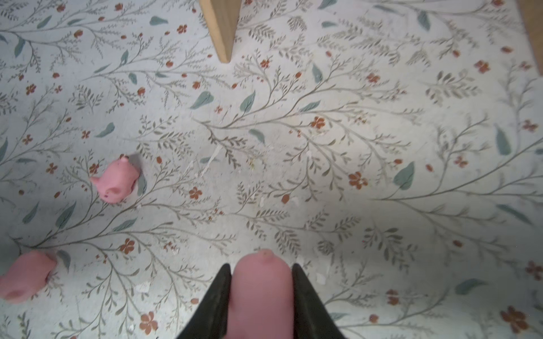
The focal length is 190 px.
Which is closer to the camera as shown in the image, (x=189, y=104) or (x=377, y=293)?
(x=377, y=293)

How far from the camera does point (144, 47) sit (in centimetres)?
28.2

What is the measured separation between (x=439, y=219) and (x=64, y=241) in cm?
40.0

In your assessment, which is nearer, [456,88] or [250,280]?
[250,280]

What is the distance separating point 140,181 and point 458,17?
45.1cm

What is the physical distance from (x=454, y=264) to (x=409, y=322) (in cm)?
6.6

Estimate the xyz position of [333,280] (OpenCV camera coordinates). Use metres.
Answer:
(0.069, 0.104, 0.182)

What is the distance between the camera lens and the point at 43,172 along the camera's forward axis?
24.0 centimetres

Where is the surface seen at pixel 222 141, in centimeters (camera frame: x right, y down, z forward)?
(-4.7, -2.6, 23.1)

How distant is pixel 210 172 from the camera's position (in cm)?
22.2

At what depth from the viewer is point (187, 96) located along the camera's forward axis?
253 mm

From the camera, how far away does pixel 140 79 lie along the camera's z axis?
0.876ft

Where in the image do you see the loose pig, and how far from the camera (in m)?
(116, 181), 0.203 m

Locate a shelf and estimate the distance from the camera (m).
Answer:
(221, 29), 0.222 m

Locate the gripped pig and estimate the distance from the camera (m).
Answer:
(262, 293), 0.076 m

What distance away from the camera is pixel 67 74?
281 millimetres

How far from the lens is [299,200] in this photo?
0.205 meters

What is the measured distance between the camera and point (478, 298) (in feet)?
0.555

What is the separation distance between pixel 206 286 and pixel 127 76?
0.279 m

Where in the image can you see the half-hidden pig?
(25,275)

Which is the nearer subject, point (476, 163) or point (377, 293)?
point (377, 293)
